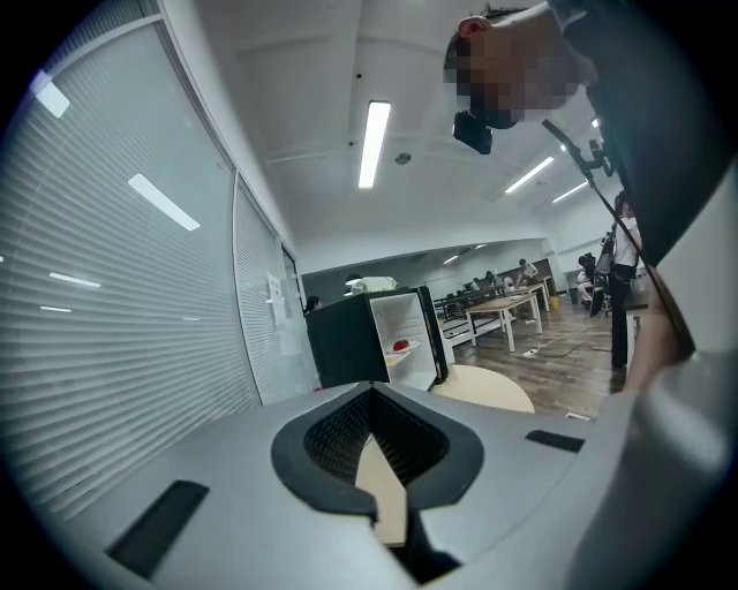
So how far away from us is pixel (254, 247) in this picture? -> 1.25 m
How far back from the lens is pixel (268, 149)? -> 1.78 m
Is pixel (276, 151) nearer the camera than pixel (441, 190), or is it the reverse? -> pixel (276, 151)
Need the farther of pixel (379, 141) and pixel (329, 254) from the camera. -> pixel (329, 254)
